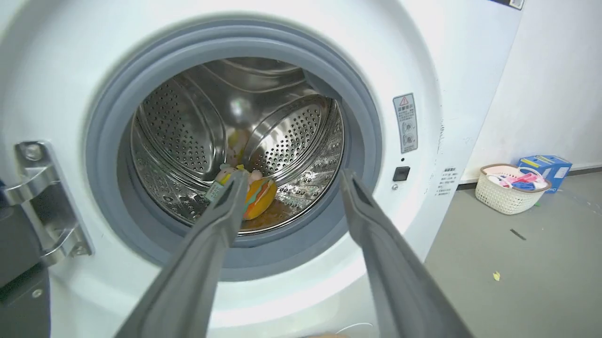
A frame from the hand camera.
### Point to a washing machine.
(x=423, y=70)

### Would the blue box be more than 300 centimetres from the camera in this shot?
no

